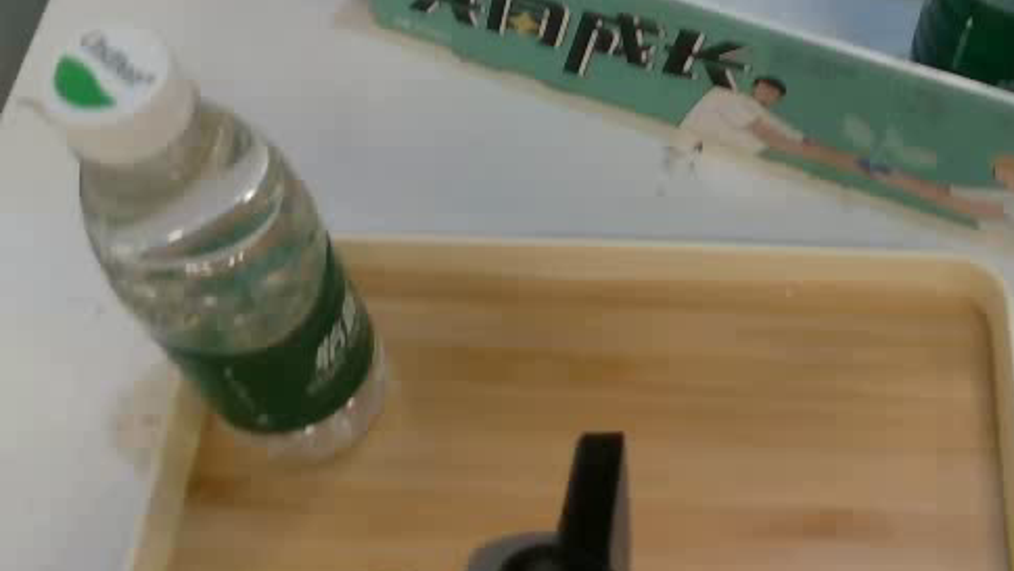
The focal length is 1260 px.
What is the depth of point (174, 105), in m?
0.308
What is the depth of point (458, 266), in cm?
48.9
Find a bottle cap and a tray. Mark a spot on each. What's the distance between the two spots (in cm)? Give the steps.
Bottle cap: at (118, 99), depth ~ 30.0 cm
Tray: at (816, 402), depth ~ 46.5 cm
Offset across the image ~ 20.5 cm
Depth offset = 46.5 - 30.0 = 16.5 cm
Distance = sqrt(offset across the image**2 + depth offset**2) = sqrt(20.5**2 + 16.5**2) = 26.3 cm
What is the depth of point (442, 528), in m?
0.445
